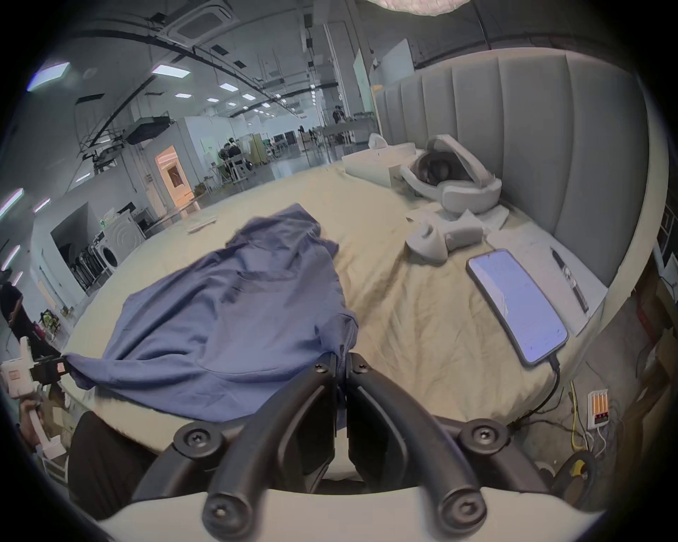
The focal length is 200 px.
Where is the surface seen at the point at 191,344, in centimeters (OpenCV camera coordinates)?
(-21.0, 10.5, 22.4)

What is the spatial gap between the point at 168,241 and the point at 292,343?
88.4cm

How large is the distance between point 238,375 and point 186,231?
0.80 metres

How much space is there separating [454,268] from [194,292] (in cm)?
42.9

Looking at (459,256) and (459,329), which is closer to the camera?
(459,329)

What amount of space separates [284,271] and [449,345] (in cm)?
23.9

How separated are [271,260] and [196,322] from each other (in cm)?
16.5

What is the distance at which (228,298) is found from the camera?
27.7cm

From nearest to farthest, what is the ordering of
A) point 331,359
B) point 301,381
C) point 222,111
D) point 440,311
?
1. point 301,381
2. point 331,359
3. point 440,311
4. point 222,111

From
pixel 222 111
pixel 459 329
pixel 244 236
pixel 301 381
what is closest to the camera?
pixel 301 381

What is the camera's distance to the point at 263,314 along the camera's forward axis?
0.794ft

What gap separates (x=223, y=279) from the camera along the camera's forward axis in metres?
0.31

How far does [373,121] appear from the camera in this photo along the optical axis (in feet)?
8.90

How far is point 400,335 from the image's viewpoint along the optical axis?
7.26 inches

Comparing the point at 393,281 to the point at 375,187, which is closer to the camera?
the point at 393,281

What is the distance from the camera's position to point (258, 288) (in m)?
0.28

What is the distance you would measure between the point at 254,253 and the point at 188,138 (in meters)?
7.65

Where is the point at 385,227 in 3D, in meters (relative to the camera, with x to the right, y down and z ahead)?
(0.081, -0.076, 0.337)

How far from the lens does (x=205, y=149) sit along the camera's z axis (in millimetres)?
4879

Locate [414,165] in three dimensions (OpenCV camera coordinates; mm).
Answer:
(167, -233, 384)

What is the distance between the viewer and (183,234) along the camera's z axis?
65.9cm

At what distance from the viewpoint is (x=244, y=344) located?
0.21 m
